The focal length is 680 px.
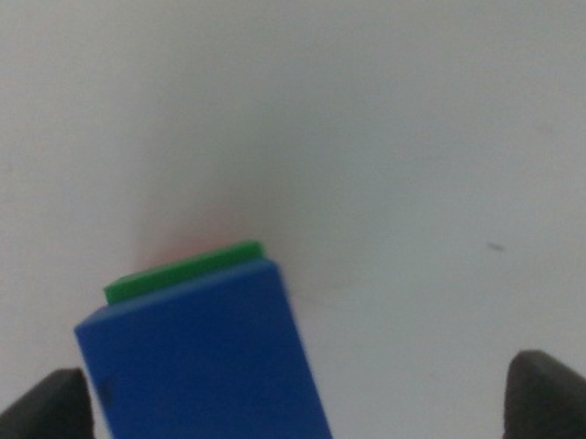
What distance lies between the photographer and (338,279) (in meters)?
0.31

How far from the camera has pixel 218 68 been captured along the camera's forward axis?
1.022ft

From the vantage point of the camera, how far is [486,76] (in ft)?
1.06

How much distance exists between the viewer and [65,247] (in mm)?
303

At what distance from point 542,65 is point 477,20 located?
0.124ft

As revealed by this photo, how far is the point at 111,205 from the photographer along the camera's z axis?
306mm

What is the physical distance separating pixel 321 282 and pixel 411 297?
4.2cm

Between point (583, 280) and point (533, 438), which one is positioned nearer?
point (533, 438)

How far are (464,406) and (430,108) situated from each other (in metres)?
0.14

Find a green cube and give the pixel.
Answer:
(180, 271)

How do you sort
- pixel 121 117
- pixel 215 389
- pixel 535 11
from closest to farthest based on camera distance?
pixel 215 389
pixel 121 117
pixel 535 11

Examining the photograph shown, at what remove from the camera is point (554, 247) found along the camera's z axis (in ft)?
1.07

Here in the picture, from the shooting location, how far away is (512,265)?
0.32 metres

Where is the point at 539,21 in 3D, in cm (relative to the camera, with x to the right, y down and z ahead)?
(11.6, -9.3, 32.7)

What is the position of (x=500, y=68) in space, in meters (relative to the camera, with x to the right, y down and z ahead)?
(0.097, -0.070, 0.325)

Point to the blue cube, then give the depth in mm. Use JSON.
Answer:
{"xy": [205, 383], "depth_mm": 192}

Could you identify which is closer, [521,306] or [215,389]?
[215,389]

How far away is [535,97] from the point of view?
1.070 feet

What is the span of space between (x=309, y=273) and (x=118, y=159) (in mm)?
100
